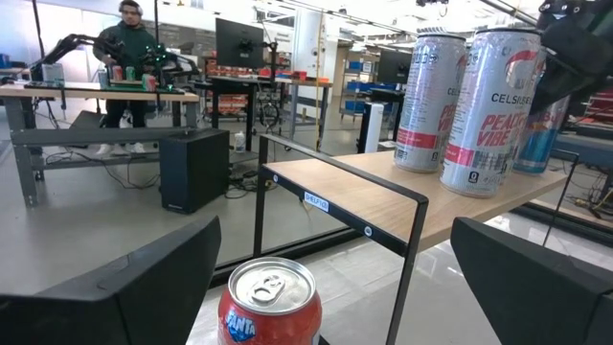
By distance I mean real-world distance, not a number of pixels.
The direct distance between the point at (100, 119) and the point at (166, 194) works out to 1.1 meters.
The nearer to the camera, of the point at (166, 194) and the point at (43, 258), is the point at (43, 258).
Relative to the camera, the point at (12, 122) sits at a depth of 2.1 meters.
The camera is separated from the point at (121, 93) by 2.2 meters.
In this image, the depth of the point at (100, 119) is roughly 2.8 meters.
